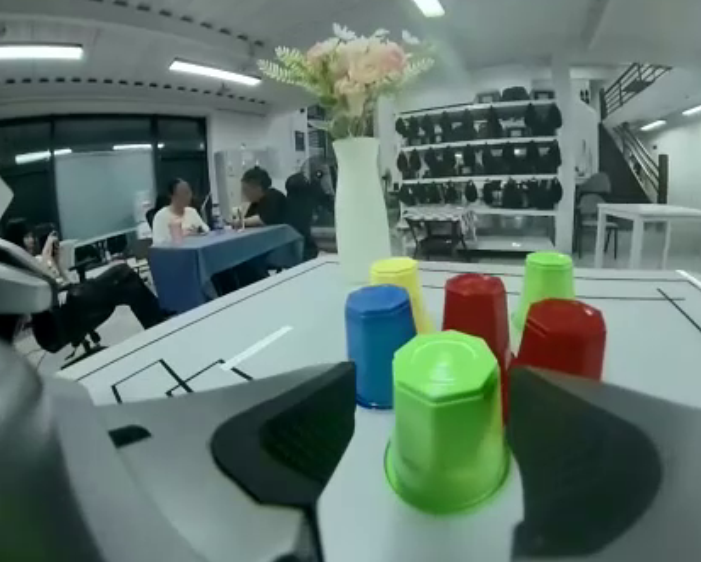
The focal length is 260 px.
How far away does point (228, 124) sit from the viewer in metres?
4.367

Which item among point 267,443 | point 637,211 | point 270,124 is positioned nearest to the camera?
point 267,443

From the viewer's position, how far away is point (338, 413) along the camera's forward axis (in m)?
0.090

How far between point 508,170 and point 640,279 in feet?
8.993

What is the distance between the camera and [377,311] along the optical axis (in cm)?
17.3

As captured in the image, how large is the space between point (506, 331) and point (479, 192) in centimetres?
296.5

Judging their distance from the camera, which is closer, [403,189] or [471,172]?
[471,172]

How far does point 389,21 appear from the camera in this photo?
2.034 m

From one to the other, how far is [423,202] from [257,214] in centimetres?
200.2

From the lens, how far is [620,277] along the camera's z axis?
25.9 centimetres

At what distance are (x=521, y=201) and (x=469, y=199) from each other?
634 mm

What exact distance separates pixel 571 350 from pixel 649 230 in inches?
194.15

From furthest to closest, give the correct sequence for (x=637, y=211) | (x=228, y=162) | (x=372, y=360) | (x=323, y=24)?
(x=228, y=162)
(x=323, y=24)
(x=637, y=211)
(x=372, y=360)

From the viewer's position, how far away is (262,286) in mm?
491

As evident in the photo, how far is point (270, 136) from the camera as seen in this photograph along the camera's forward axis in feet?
16.416

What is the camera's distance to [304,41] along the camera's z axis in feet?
8.377

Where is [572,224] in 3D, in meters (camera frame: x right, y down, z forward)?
(2.605, -0.617, 2.231)

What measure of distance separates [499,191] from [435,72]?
2439 millimetres

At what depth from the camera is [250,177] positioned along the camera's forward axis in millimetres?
2035

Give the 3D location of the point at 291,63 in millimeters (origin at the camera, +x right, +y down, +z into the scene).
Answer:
(-103, -291, 292)

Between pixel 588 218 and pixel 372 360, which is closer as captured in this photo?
pixel 372 360

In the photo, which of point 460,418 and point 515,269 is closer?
point 460,418

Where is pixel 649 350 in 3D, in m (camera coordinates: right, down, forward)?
(0.264, 0.080, 0.132)
